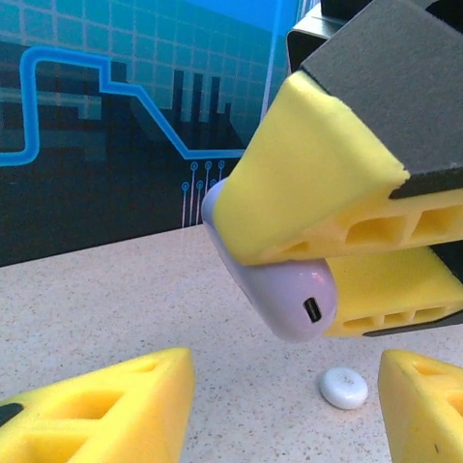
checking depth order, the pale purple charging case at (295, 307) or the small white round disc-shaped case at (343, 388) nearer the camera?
the pale purple charging case
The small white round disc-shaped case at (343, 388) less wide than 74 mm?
yep
